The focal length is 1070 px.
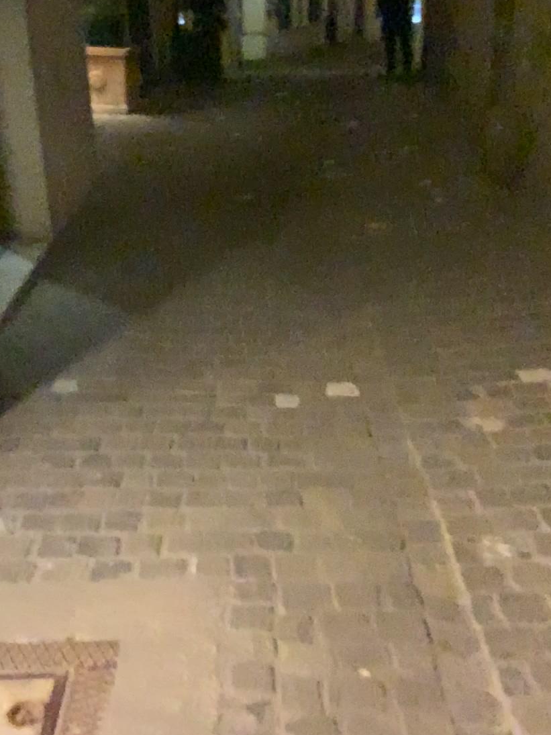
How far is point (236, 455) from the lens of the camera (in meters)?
2.90

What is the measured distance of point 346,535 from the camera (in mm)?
2523

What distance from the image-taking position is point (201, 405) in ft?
10.5

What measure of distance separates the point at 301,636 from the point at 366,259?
2734mm

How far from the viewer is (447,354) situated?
3608 millimetres

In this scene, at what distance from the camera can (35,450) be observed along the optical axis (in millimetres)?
2929

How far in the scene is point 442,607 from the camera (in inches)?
89.3

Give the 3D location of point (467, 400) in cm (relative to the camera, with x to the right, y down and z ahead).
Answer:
(59, 10, 325)

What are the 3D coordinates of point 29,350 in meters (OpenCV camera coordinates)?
(-0.82, -0.06, 3.61)

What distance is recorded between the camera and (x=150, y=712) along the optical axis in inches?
76.7

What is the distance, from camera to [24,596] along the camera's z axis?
229 centimetres

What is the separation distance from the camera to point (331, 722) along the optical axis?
193 centimetres

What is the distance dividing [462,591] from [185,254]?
2714mm

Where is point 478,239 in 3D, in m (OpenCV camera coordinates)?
(0.94, -0.59, 4.94)
